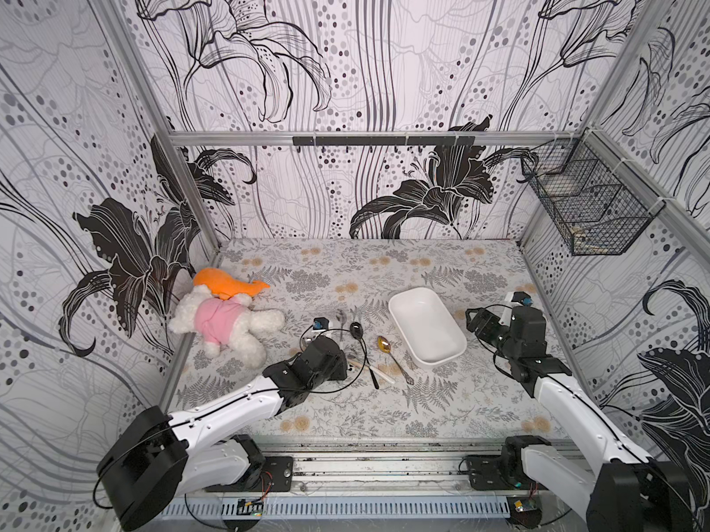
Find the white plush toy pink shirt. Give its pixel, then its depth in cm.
(218, 309), 93.6 cm
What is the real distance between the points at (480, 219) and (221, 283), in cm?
93.8
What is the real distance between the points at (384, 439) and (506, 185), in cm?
88.8
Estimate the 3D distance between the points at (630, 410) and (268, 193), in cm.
118.4
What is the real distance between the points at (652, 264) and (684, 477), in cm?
52.1
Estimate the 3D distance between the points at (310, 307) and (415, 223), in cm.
50.3
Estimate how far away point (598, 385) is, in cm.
90.1
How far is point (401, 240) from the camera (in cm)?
125.3
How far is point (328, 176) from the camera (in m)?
1.06
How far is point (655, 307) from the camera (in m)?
0.74
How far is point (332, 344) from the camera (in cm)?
66.8
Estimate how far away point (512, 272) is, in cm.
114.7
